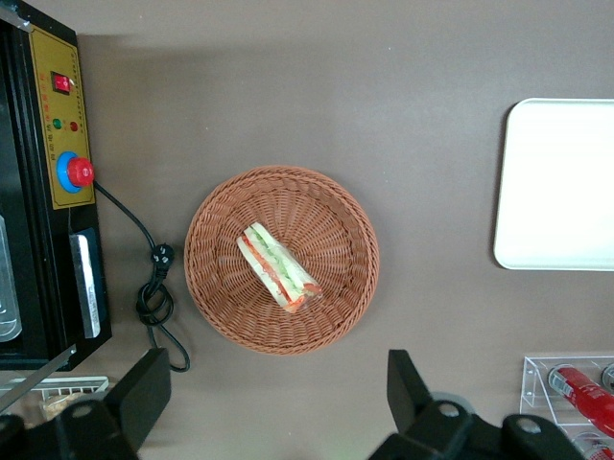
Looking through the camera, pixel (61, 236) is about 502 mm away.
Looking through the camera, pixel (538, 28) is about 542 mm away.
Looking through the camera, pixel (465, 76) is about 555 mm away.
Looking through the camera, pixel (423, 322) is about 627 mm away.
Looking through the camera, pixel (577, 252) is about 599 mm away.
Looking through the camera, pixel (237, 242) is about 570 mm away.
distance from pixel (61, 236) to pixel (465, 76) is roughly 622 mm
